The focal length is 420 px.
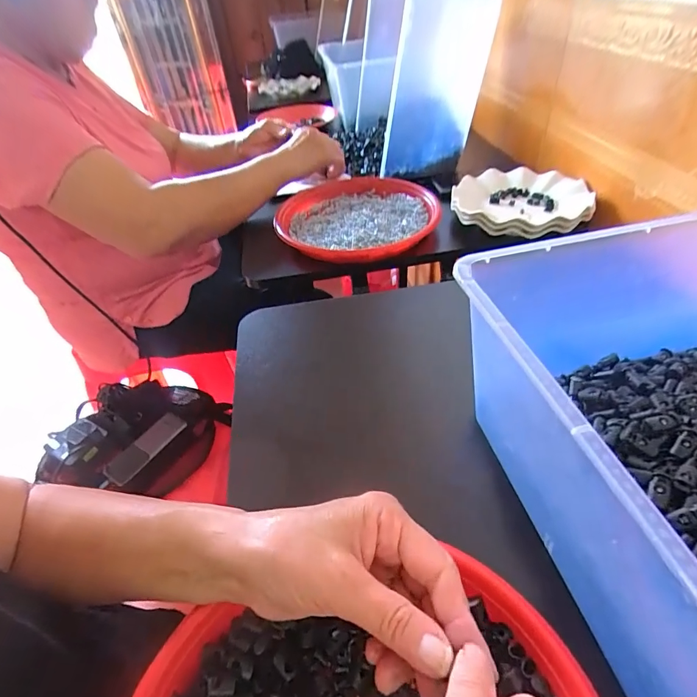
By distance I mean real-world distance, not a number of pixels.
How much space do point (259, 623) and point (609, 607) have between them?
0.19m

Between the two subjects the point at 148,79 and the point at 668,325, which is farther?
the point at 148,79

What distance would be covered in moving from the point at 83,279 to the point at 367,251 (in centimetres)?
50.5

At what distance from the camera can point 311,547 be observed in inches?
7.93

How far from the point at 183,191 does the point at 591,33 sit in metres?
0.62

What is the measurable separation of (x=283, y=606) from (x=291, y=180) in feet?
2.31

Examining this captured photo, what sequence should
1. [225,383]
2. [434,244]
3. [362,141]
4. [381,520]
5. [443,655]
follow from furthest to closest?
[225,383]
[362,141]
[434,244]
[381,520]
[443,655]

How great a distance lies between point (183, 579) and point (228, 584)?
36 mm

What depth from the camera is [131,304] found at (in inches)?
30.09

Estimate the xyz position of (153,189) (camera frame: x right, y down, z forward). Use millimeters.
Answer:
(-258, -209, 557)

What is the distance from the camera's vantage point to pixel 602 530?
0.20 meters

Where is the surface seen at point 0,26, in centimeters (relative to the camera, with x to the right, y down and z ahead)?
(-54.4, -50.3, 66.1)

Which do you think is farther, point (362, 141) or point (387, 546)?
point (362, 141)

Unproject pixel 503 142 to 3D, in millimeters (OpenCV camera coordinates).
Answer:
(354, -470, 965)

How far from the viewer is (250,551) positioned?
21.0cm

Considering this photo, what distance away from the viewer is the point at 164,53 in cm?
182.7

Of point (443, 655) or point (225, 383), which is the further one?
point (225, 383)

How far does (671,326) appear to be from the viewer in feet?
1.19

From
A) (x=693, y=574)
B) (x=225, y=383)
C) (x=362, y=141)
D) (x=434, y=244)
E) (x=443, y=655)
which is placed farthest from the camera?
(x=225, y=383)

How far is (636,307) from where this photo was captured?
0.34 meters

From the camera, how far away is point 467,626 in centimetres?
18.6

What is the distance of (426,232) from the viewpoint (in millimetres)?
581

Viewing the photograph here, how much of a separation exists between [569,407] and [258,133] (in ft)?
2.76
